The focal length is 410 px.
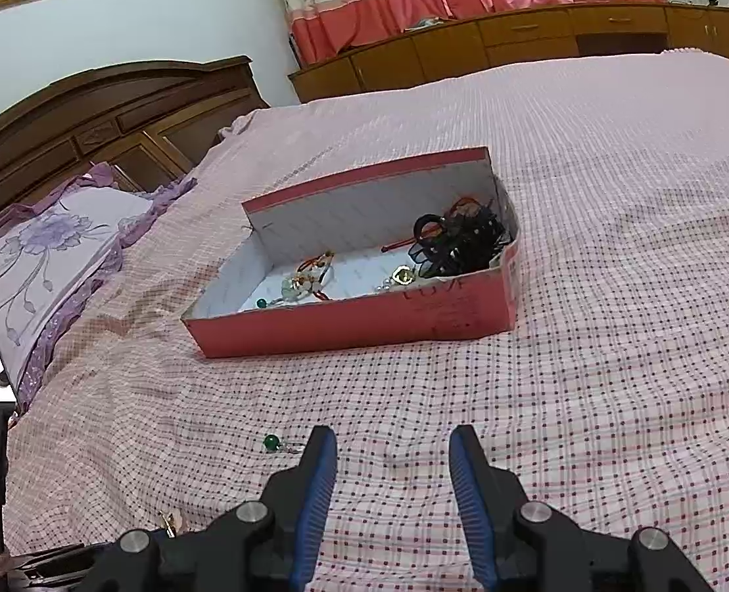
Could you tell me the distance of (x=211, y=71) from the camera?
1526 mm

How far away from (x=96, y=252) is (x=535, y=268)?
780 mm

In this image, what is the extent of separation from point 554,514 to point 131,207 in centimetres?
100.2

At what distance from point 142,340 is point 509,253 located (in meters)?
0.435

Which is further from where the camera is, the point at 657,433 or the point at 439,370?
the point at 439,370

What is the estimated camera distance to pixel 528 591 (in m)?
0.057

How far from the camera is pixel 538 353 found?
0.731ft

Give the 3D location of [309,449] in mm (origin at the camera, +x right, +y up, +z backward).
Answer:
(-15, -42, -104)

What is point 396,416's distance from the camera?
219 mm

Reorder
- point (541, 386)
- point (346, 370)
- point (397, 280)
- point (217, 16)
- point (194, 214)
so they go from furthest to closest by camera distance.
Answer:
point (217, 16)
point (194, 214)
point (397, 280)
point (346, 370)
point (541, 386)

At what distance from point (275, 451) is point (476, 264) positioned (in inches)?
8.02

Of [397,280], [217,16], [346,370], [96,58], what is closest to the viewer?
[346,370]

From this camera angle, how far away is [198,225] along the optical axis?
0.735m

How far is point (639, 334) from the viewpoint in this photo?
0.201 metres

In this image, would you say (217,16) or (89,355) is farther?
(217,16)

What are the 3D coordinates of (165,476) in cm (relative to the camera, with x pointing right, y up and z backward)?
(-14.6, -12.5, -24.3)

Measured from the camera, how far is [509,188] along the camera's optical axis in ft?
1.375

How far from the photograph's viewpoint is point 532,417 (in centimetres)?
18.7

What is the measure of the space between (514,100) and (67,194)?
1.064m

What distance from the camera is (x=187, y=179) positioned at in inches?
43.39

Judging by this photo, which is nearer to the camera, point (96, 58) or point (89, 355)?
point (89, 355)

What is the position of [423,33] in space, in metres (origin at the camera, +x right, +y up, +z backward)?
(0.300, 1.486, -1.895)

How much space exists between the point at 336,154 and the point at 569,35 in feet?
6.047
